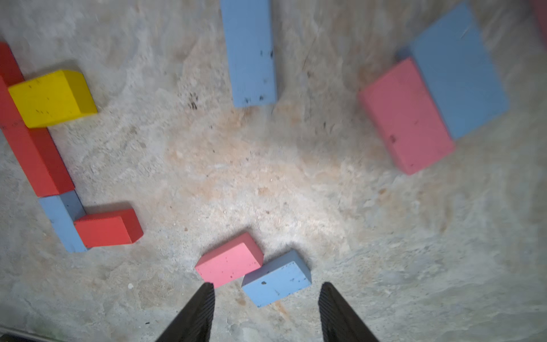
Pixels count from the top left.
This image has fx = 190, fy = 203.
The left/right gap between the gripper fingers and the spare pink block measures 3 cm left.
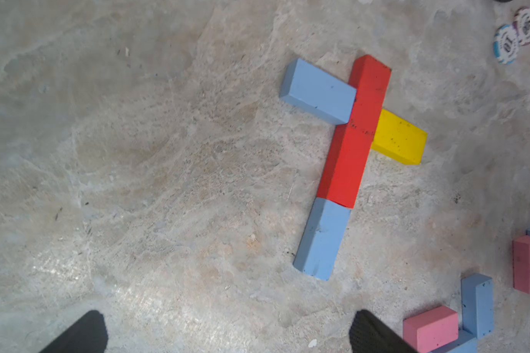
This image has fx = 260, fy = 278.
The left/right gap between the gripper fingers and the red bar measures 11 cm right.
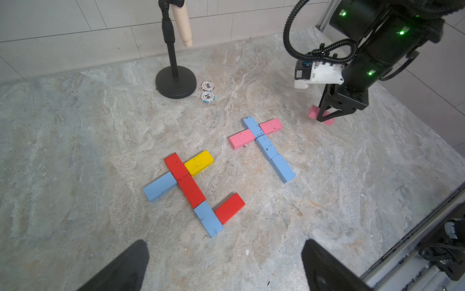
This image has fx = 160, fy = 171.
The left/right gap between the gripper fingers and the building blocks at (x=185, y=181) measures 8 cm left.
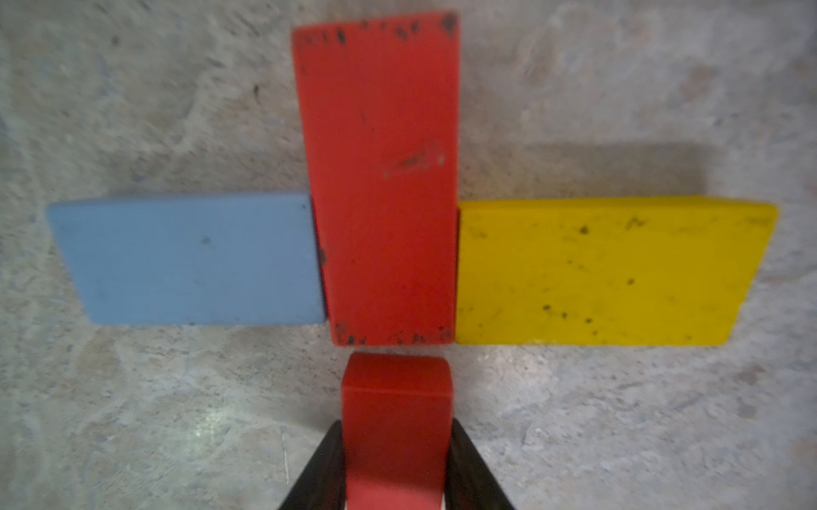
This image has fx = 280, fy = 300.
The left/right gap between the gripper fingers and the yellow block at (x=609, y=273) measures 4 cm right.
